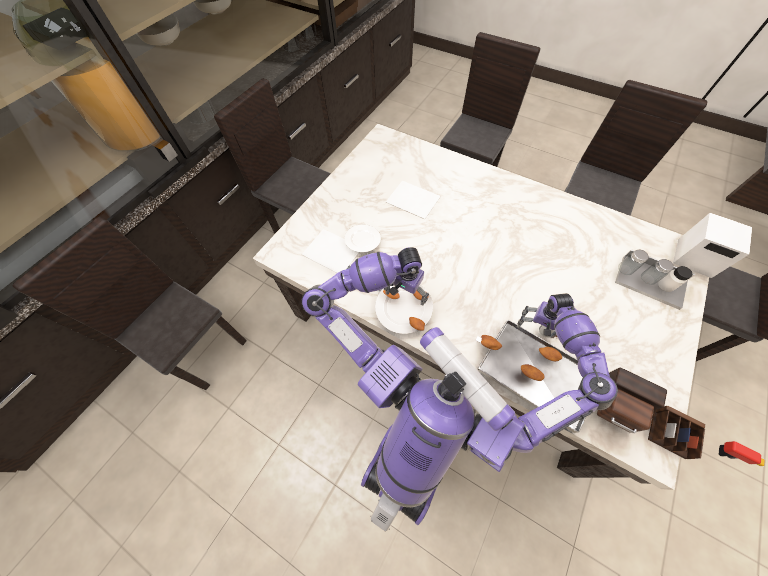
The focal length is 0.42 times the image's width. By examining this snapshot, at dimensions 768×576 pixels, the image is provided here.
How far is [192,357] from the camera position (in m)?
2.382

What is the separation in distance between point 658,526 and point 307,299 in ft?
7.480

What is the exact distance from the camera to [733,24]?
2877 mm

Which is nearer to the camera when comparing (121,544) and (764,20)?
(121,544)

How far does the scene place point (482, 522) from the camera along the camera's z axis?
6.197 feet

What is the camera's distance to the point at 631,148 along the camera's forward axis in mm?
2285

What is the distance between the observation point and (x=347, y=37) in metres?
2.699

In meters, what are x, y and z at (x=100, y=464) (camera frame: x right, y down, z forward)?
(-1.711, 1.065, 2.066)

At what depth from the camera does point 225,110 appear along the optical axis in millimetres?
1977

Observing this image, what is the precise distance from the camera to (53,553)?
185.8 centimetres

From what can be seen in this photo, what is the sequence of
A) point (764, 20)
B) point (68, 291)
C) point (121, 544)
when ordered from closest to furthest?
1. point (68, 291)
2. point (121, 544)
3. point (764, 20)

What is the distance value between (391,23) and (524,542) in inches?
163.55

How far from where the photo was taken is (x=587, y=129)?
3.473 metres

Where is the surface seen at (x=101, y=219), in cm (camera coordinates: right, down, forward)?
(-131.4, -31.9, 159.3)

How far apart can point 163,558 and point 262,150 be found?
246.5cm

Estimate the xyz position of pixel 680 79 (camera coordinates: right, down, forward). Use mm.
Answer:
(2873, -2020, 3317)

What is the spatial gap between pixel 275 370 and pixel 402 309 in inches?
45.42

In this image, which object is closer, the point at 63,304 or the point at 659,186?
the point at 63,304

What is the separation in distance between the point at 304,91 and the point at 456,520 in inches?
120.64

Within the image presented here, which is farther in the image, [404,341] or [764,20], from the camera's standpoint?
[764,20]

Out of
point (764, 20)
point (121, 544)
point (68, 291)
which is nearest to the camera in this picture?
point (68, 291)

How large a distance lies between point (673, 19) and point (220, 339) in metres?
4.673

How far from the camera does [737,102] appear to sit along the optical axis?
3232mm
